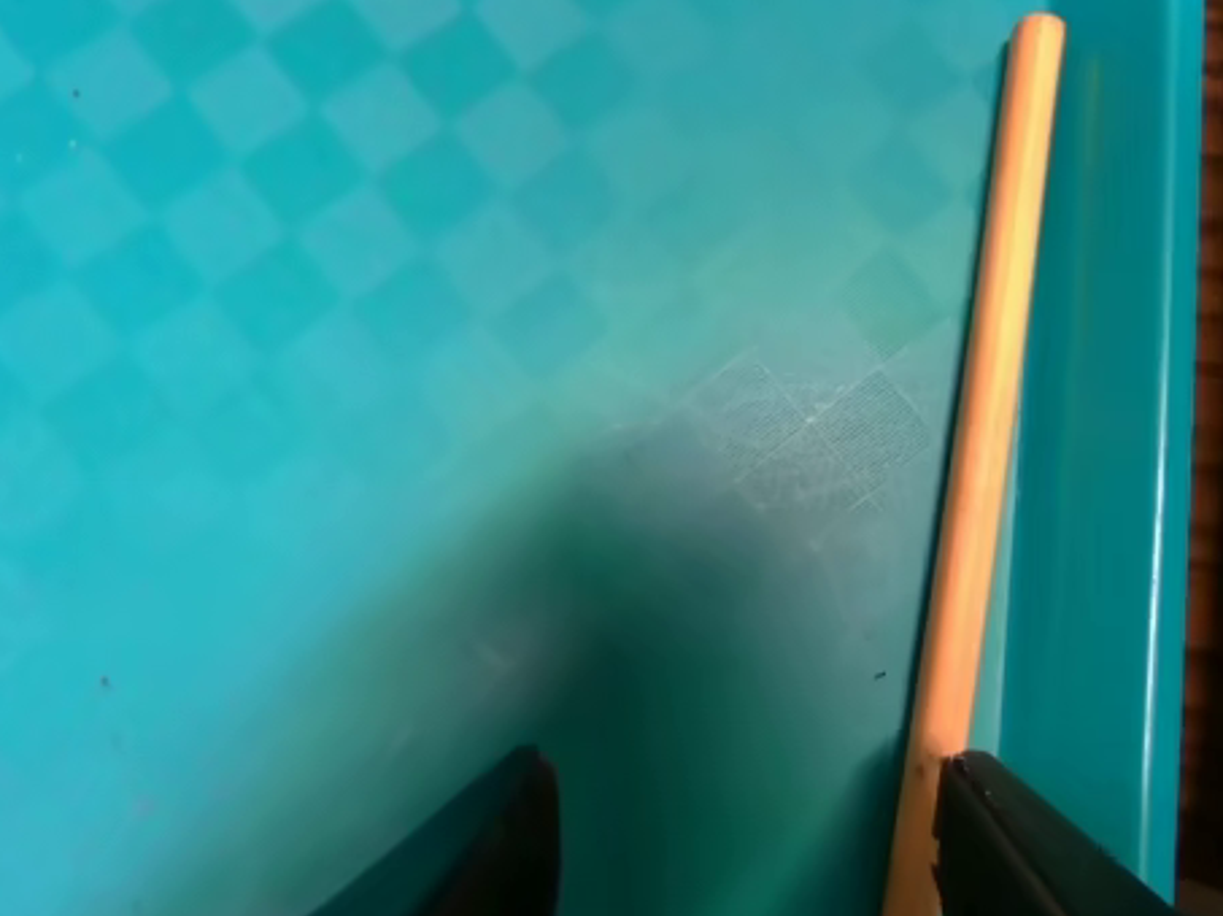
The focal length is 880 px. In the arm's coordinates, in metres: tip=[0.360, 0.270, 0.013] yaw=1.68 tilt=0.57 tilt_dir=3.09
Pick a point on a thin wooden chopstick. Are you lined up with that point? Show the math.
Thin wooden chopstick: pixel (975, 482)
Where the gripper would land: (732, 771)
Offset right in the image ~ 0.031 m
Offset up in the image ~ 0.037 m
Image right, in the arm's axes = (cos(yaw), sin(yaw)) = (cos(1.68), sin(1.68)) = (-0.109, 0.994)
Image up, in the arm's axes = (-sin(yaw), cos(yaw)) = (-0.994, -0.109)
Move = offset right * image right + offset up * image up = 0.031 * (-0.109, 0.994) + 0.037 * (-0.994, -0.109) = (-0.040, 0.027) m
Target = tip + move = (0.360, 0.270) + (-0.040, 0.027) = (0.320, 0.297) m
Distance to move = sqrt((-0.040)**2 + 0.027**2) = 0.048 m
Lined up (within 0.02 m)? 0.048 >= 0.02, so no
